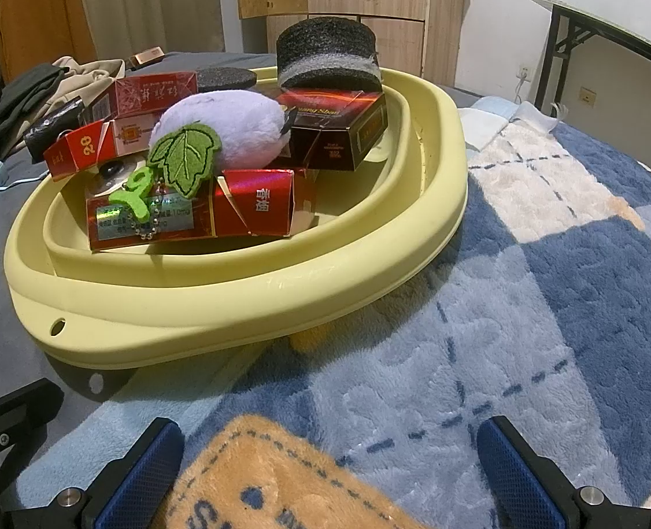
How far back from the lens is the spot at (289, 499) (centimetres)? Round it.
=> Approximately 9 cm.
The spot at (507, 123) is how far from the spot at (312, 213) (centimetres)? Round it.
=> Approximately 20 cm.
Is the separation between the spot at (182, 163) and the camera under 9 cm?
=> No.
